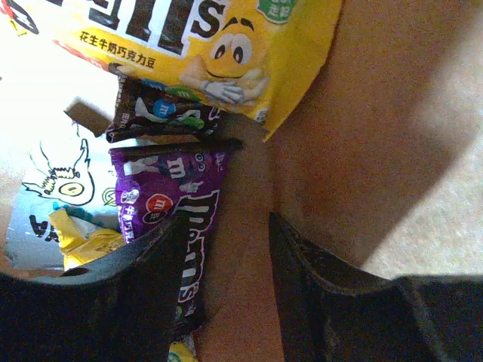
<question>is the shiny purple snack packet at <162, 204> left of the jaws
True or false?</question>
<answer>True</answer>
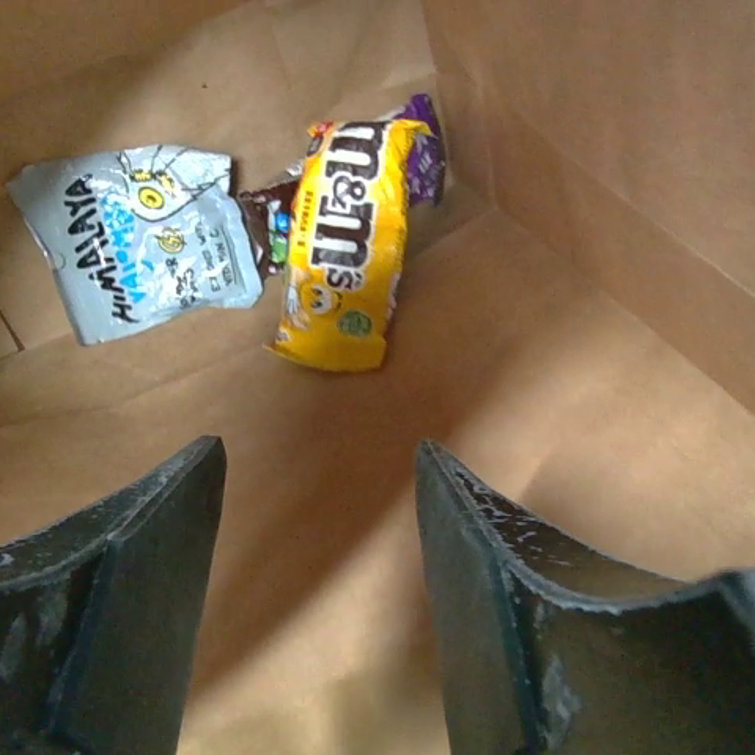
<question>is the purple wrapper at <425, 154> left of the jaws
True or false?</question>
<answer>False</answer>
